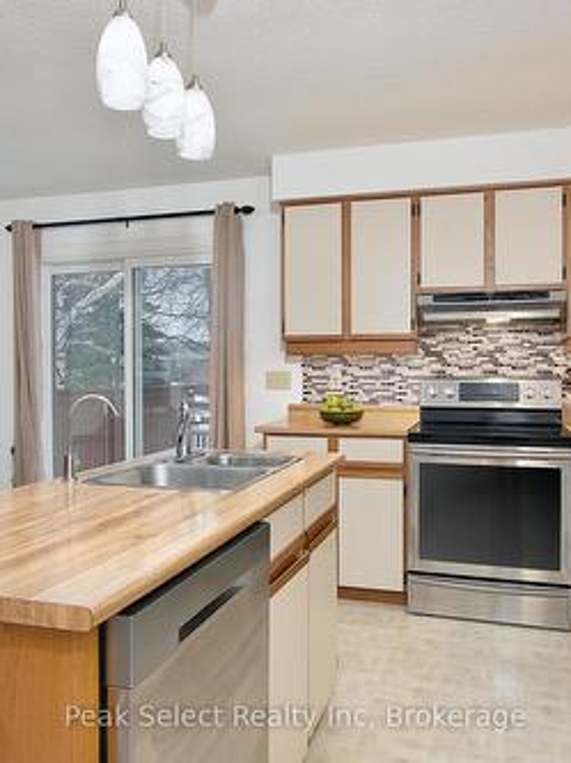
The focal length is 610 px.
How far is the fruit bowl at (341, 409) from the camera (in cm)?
353.7
